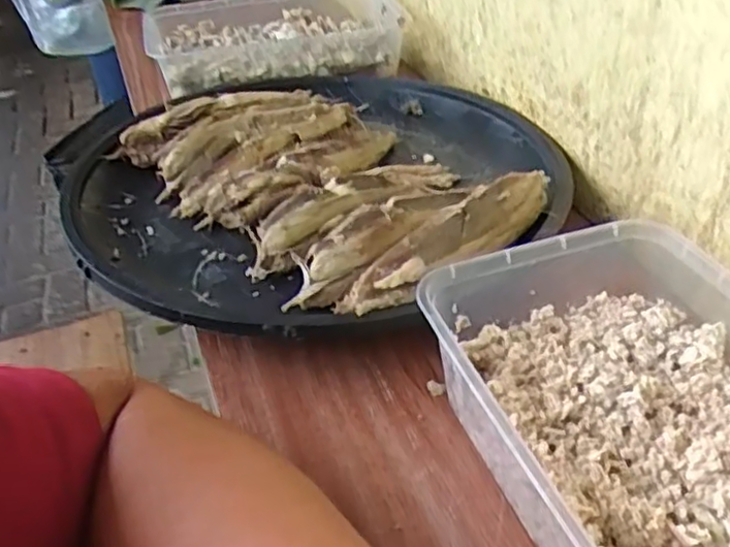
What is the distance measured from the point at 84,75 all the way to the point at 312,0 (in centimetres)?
190.5

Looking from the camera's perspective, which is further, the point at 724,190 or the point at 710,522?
the point at 724,190

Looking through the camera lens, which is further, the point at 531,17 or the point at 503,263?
the point at 531,17

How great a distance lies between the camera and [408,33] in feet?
2.462

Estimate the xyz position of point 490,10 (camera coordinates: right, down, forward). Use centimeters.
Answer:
(10.7, -22.4, 60.9)

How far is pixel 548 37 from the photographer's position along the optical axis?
540mm

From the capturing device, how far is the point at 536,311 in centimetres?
41.0

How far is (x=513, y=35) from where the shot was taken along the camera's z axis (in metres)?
0.589

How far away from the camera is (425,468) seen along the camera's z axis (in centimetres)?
37.7

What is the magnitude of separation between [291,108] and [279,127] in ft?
0.128

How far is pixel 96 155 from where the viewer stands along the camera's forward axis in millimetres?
570

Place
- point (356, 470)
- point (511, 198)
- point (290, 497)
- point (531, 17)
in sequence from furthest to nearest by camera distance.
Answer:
point (531, 17)
point (511, 198)
point (356, 470)
point (290, 497)

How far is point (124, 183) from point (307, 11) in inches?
12.18

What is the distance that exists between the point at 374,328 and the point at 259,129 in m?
0.248

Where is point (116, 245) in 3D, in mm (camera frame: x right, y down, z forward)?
(-168, -19, 484)

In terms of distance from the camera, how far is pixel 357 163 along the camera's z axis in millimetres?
569

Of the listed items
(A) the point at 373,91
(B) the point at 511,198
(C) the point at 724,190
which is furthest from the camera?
(A) the point at 373,91

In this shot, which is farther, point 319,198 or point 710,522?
point 319,198

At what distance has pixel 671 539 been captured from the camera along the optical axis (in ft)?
0.948

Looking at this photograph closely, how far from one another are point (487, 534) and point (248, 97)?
0.431 meters

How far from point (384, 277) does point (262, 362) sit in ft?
0.315

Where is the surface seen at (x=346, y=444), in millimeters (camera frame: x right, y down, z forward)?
(-10, 94, 392)

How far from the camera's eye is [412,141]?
63.0cm
